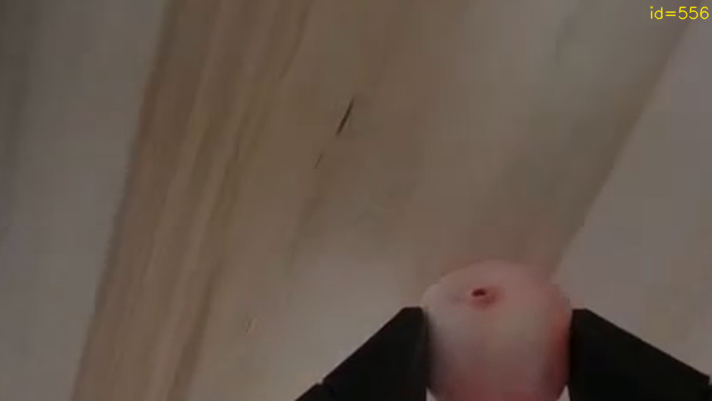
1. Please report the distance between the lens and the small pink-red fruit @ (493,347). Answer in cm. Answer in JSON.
{"answer_cm": 9.3}
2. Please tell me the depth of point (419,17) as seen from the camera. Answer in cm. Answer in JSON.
{"answer_cm": 10.8}
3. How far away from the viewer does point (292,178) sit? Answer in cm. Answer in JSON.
{"answer_cm": 12.0}
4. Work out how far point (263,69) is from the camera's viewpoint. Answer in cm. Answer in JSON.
{"answer_cm": 11.3}
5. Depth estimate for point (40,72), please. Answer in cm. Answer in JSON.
{"answer_cm": 11.6}
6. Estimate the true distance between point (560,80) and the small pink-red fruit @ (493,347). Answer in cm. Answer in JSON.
{"answer_cm": 5.3}
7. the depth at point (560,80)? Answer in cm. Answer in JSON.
{"answer_cm": 11.0}
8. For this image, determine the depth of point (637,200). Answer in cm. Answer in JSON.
{"answer_cm": 11.6}
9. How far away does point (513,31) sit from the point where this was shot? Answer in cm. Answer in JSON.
{"answer_cm": 10.8}
